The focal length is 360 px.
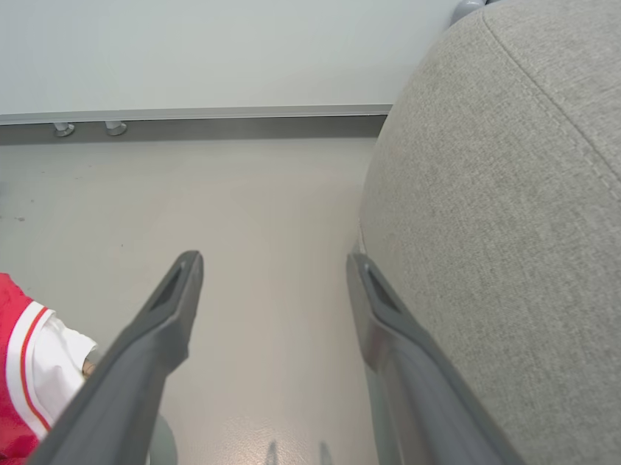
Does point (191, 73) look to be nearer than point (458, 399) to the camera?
No

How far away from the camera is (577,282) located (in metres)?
0.15

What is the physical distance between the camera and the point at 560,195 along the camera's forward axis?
0.16 meters

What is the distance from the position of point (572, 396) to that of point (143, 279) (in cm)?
45.9

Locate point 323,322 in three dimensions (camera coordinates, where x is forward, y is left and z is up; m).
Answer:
(0.451, -0.015, -0.111)

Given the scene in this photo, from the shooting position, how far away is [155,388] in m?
0.07

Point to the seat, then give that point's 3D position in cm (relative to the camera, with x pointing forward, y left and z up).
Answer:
(563, 190), at (16.3, -10.5, 1.7)

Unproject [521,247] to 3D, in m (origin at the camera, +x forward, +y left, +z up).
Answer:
(0.170, -0.091, -0.007)

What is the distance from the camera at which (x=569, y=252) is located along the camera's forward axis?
0.502ft

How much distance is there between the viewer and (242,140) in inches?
25.79

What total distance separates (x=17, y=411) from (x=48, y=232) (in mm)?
349

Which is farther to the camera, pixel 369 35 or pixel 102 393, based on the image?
pixel 369 35

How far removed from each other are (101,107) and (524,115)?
1.967 feet

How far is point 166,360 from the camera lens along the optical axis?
0.08m

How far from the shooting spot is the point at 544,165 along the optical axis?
0.17 meters

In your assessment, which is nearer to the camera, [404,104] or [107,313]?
[404,104]

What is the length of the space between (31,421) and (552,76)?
40.4cm

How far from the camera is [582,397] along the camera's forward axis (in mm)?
135
